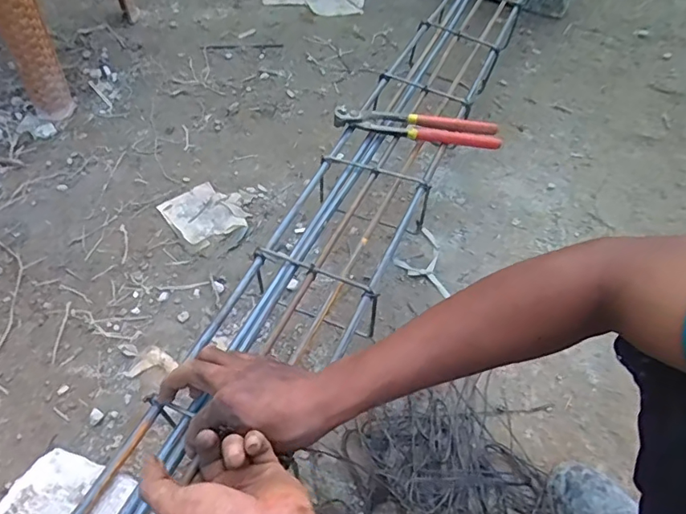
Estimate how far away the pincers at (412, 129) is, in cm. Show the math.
Opposite edges: (334, 118), (500, 139)
Real span ~ 22.5 cm
Span in the image = sqrt((500 - 334)**2 + (139 - 118)**2) = 167 px
Focal length ~ 520 px
Depth = focal length * real span / span in the image = 520 * 22.5 / 167 = 70.1 cm
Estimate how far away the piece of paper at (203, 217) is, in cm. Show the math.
Opposite edges: (170, 225), (239, 194)
Real span ~ 13.0 cm
Span in the image = sqrt((239 - 170)**2 + (225 - 194)**2) = 76 px
Depth = focal length * real span / span in the image = 520 * 13.0 / 76 = 88.9 cm
